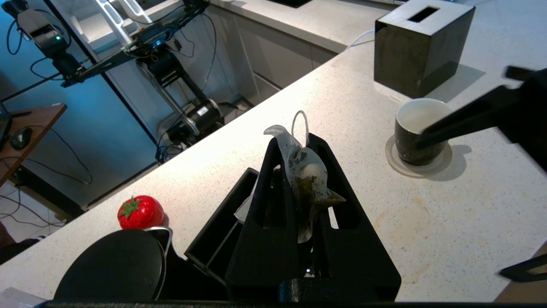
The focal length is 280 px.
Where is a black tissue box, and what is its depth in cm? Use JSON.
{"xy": [420, 44], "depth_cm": 51.4}
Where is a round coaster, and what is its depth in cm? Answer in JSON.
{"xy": [395, 165], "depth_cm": 51.2}
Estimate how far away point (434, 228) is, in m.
0.43
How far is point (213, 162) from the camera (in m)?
0.62
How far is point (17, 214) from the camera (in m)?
1.35
